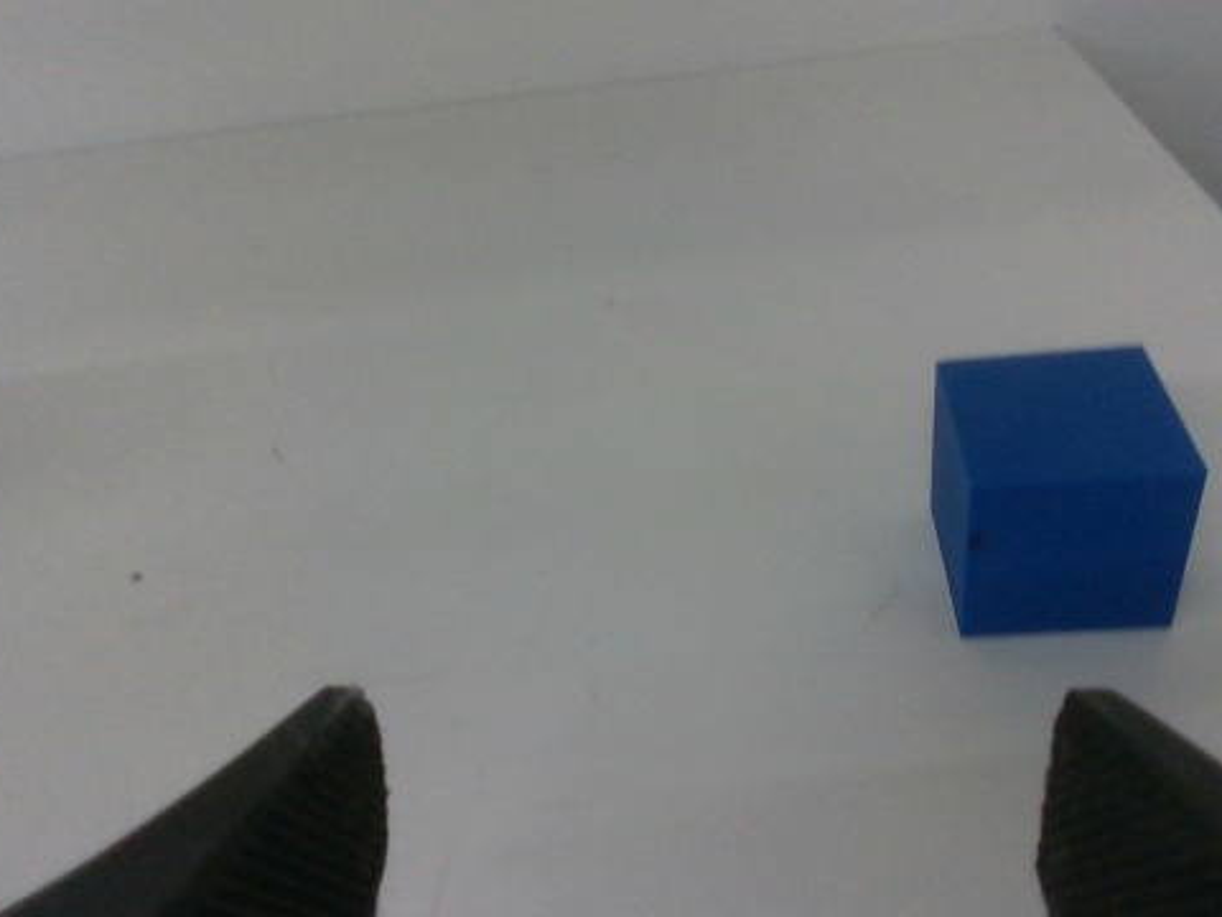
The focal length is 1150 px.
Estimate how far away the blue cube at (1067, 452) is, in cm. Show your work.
Physical size ≈ 6.8 cm
Edge pixels: (1062, 353), (1076, 630)
Apparent size = sqrt((1076 - 1062)^2 + (630 - 353)^2) = 277 px
Distance from the camera = focal length * physical size / apparent size = 1150 * 6.8 / 277 = 28.2 cm
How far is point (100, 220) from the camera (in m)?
0.54
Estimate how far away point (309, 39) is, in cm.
59.2
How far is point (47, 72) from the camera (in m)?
0.60
